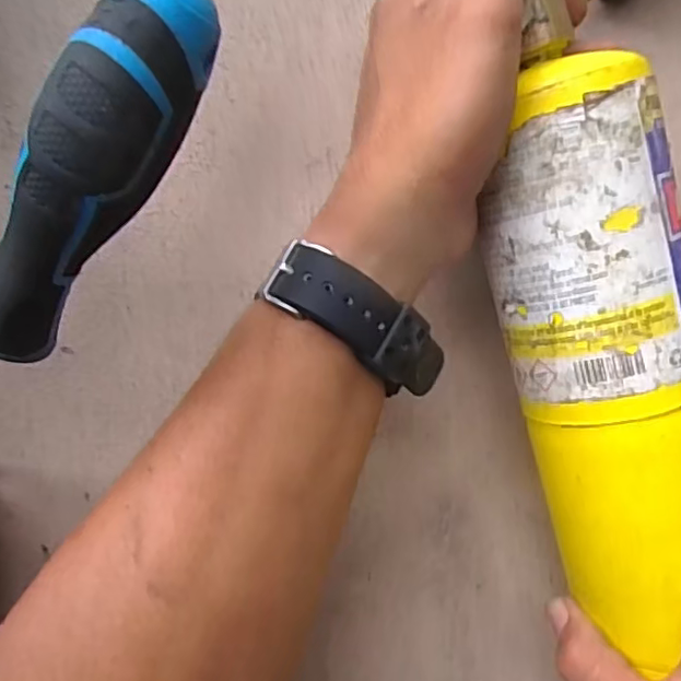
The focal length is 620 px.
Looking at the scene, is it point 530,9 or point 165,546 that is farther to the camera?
point 530,9

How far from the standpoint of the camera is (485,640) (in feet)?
0.999

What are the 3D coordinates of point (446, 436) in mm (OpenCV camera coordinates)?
(51, 47, 301)

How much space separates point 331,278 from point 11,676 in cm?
14.7

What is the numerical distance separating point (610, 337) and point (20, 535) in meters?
0.254

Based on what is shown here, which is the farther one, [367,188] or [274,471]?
[367,188]

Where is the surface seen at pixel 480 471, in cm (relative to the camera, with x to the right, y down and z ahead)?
(6.8, 6.5, 30.4)

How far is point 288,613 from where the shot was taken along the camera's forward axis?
0.195 meters

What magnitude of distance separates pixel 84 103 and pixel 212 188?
13.6 cm

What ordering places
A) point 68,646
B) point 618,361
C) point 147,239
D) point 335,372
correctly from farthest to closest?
point 147,239 → point 618,361 → point 335,372 → point 68,646

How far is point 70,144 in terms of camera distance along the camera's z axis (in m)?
0.147

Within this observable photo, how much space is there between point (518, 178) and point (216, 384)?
0.421 ft

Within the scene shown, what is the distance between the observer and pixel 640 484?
0.235m

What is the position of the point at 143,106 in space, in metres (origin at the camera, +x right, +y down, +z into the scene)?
(-0.046, -0.054, 0.144)

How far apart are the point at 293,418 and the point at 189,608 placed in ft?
0.207

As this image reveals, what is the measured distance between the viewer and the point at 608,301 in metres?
0.222

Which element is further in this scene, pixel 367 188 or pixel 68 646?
pixel 367 188

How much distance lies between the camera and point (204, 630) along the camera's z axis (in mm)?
174

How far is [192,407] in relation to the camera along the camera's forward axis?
19.9cm

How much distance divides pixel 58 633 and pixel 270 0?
267mm

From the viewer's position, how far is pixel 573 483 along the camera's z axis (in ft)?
0.814

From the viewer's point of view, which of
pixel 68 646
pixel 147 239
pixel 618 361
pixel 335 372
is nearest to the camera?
pixel 68 646

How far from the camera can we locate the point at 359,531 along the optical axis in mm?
291
